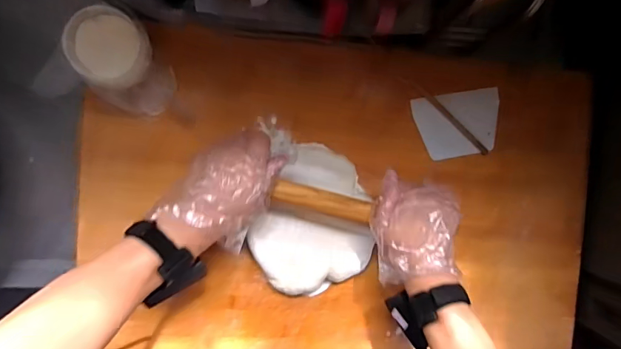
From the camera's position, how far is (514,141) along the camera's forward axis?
58.1 cm

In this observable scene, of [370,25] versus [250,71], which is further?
[250,71]

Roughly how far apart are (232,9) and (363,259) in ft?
1.202

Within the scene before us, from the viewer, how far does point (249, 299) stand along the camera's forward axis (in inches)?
22.46

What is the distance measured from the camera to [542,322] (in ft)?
1.956

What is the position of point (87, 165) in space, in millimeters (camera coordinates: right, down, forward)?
(-278, -10, 545)

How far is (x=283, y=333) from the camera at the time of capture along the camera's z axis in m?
0.574

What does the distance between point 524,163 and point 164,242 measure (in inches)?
19.20

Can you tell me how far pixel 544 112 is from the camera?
0.594 m

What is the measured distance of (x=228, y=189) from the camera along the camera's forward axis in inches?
17.42

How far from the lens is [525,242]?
58.8 centimetres

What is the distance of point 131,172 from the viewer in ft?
1.819

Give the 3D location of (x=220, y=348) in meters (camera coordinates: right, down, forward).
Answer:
(-0.121, 0.237, 0.568)

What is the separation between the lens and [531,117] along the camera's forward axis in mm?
590

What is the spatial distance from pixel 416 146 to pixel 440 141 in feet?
0.119

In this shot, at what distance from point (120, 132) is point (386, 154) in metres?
0.348

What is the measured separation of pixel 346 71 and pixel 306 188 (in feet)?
0.596

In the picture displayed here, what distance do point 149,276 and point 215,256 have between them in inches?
6.67

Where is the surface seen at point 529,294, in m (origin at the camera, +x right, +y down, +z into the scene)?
(0.331, 0.182, 0.596)

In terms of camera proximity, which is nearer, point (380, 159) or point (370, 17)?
point (370, 17)

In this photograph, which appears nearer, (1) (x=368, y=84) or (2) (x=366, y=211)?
(2) (x=366, y=211)
